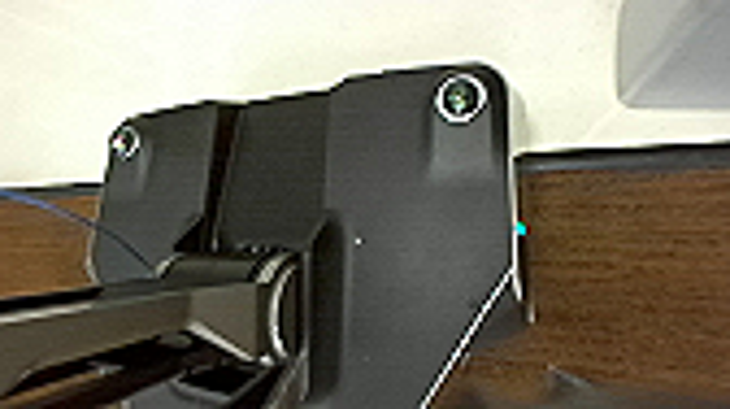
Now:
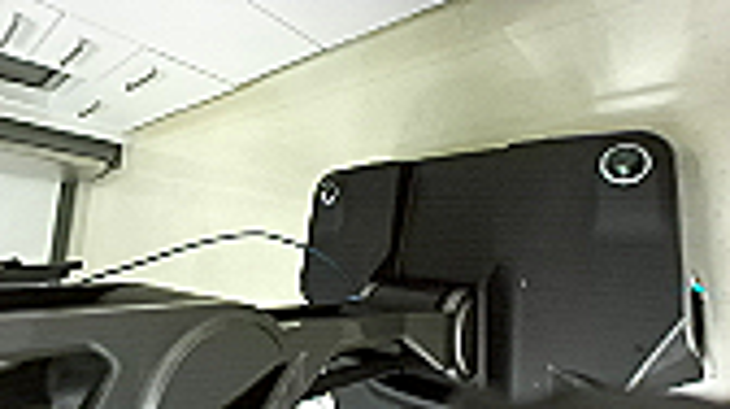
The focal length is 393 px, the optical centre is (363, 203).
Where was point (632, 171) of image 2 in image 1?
[467, 106]
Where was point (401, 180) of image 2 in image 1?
[221, 123]
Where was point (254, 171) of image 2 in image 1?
[48, 125]
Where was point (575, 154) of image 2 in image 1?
[413, 87]
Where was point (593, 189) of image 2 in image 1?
[429, 128]
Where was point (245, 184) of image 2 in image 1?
[36, 142]
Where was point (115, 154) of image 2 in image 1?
out of view
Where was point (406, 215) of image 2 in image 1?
[226, 168]
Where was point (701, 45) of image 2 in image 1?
out of view
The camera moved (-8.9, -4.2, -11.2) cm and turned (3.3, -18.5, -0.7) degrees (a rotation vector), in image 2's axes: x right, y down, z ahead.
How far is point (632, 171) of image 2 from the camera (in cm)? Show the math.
Same point in image 1: (467, 106)
Lens distortion: small
Without the rotation = (467, 106) rotated by (-3.3, 18.5, 0.7) degrees = (620, 119)
Disparity in y = 119 - 171 = -52 px
Pixels from centre = 119 - 203 = -84 px
Depth = (focal length · move down - pixels from centre · move ahead) / disparity = (393 · (-4.2) - (-84) · (-11.2)) / (-52) = (-1650.6 - 940.8) / (-52) = -2591.4 / (-52) = 49.8 cm
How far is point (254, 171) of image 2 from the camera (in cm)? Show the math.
Same point in image 1: (48, 125)
Lens distortion: small
Without the rotation = (48, 125) rotated by (-3.3, 18.5, 0.7) degrees = (221, 157)
Disparity in x = 221 - 254 = -33 px
Pixels from centre = 221 - 363 = -142 px
Depth = (focal length · move right - pixels from centre · move ahead) / disparity = (393 · (-8.9) - (-142) · (-11.2)) / (-33) = (-3497.7 - 1590.4) / (-33) = -5088.1 / (-33) = 154.2 cm
